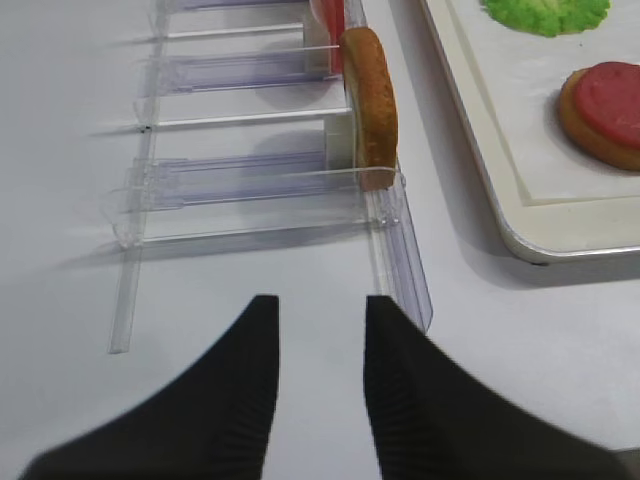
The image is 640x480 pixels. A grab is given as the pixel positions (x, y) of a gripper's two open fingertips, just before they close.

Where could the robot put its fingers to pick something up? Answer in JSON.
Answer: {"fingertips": [[333, 108], [401, 95]]}

